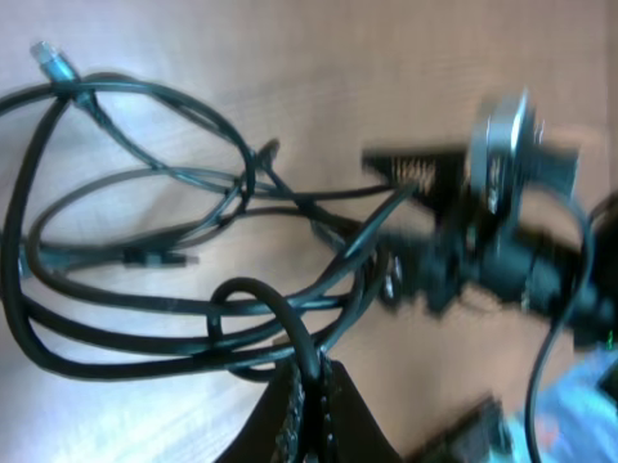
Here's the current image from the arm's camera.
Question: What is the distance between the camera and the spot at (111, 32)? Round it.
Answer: Around 33 centimetres.

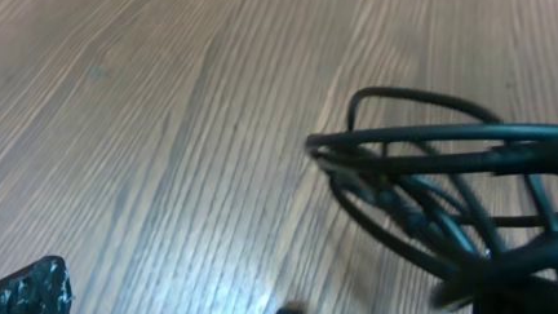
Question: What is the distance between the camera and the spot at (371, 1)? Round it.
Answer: Around 45 centimetres.

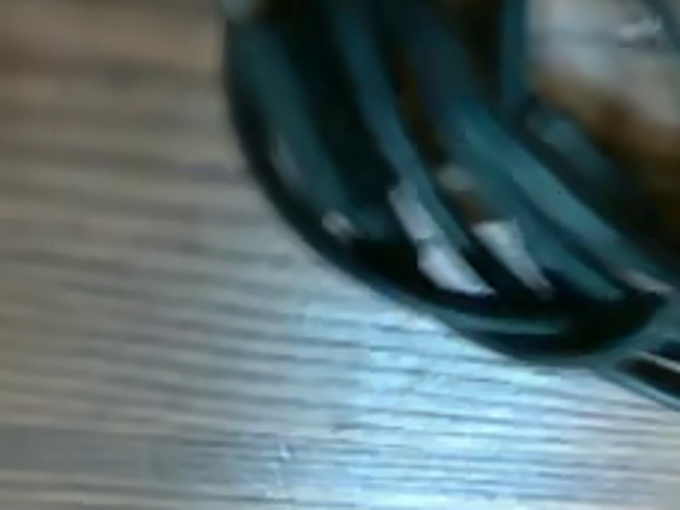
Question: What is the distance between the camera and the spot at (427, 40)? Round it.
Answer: Around 10 centimetres.

